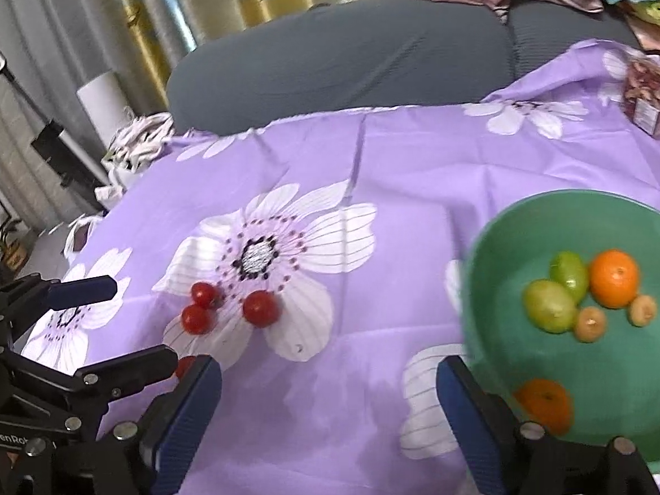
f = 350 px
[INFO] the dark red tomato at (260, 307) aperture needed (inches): 1.3
